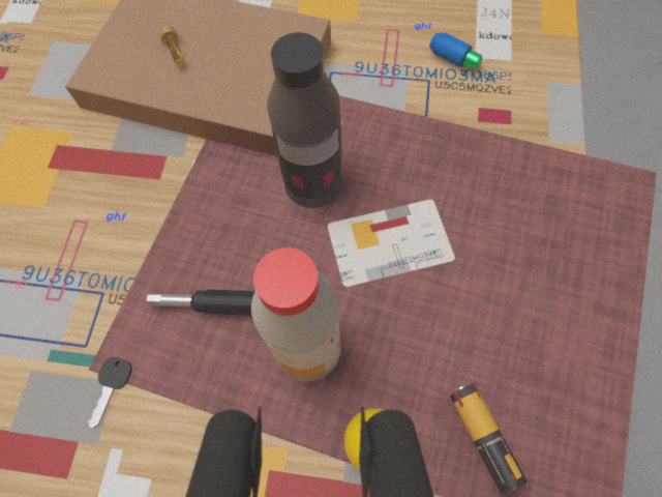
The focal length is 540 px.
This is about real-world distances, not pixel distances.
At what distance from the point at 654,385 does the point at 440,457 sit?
3.345ft

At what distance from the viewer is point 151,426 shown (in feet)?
1.182

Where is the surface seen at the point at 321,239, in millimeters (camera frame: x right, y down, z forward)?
(-8, -7, 412)

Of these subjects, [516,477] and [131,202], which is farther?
[131,202]

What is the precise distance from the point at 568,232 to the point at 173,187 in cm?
31.2

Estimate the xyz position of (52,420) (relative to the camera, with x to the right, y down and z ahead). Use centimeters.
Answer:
(-18.9, 11.7, 36.4)

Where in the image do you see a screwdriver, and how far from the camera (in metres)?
[208,301], 0.378 metres

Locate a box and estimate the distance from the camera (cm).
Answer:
(208, 76), 44.5 cm

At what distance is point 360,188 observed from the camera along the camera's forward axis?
429 millimetres

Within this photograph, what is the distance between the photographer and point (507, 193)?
42.3cm

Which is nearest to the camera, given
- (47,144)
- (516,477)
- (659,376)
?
(516,477)

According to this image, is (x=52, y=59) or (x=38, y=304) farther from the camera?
(x=52, y=59)

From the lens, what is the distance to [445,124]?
1.481 feet

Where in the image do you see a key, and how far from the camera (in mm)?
[110,383], 369 mm

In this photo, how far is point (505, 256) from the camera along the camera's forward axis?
0.401m

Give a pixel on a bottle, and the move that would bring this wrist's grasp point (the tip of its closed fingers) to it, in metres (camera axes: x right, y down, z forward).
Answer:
(297, 314), offset (-0.011, -0.019, 0.112)

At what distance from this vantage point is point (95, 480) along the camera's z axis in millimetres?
347

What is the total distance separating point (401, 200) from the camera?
423 mm

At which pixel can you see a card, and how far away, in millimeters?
(389, 242), 408 millimeters

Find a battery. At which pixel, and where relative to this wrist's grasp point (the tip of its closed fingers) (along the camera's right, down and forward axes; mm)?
(488, 439), offset (103, 68, 187)

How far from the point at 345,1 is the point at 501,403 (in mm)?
387

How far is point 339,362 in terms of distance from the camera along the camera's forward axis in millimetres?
373

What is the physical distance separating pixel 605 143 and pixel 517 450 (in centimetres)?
127.0
